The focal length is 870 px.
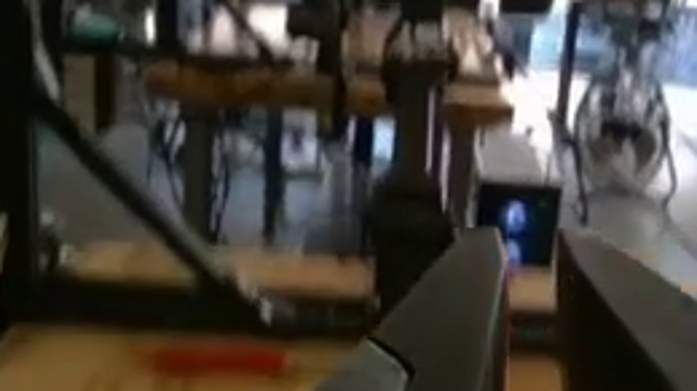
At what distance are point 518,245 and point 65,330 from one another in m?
1.726

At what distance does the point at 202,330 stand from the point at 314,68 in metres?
1.063

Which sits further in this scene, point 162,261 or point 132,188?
point 162,261

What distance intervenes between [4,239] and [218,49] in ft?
3.953

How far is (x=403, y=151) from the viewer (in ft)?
2.757

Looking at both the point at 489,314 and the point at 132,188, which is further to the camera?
the point at 132,188

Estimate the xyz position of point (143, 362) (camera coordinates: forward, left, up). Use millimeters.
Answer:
(821, 179, -147)

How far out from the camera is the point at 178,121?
2109mm

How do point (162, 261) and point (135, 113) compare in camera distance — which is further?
point (135, 113)

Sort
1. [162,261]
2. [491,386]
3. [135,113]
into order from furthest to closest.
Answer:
[135,113] → [162,261] → [491,386]

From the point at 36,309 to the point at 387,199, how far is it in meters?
0.347

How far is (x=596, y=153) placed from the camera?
3.830 metres

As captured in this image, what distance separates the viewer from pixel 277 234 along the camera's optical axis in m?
2.839

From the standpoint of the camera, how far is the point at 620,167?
383.5 centimetres

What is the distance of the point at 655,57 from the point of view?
3993 mm

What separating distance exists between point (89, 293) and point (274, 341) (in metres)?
0.186

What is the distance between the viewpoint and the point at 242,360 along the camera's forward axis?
82.9 centimetres

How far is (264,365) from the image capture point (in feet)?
2.690

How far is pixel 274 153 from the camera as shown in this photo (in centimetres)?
323.1

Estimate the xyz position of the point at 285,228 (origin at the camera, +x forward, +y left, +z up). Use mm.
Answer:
(2882, 193, -102)

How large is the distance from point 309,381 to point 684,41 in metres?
4.115

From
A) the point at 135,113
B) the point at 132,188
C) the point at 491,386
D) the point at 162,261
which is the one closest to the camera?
the point at 491,386

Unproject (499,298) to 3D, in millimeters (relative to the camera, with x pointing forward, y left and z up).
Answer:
(86, -15, -10)
